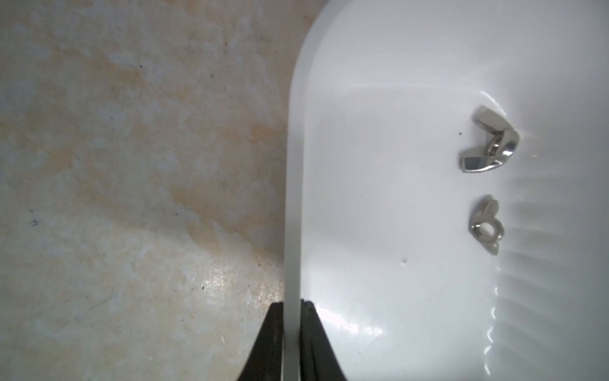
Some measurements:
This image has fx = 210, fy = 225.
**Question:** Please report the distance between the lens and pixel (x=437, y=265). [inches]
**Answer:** around 5.5 in

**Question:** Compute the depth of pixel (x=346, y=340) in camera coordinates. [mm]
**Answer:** around 138 mm

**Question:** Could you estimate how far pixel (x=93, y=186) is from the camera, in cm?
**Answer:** around 13.2 cm

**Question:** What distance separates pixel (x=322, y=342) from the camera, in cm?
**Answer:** around 6.9 cm

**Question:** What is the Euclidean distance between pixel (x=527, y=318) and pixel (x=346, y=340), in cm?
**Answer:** around 11.4 cm

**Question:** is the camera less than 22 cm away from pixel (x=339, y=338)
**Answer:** yes

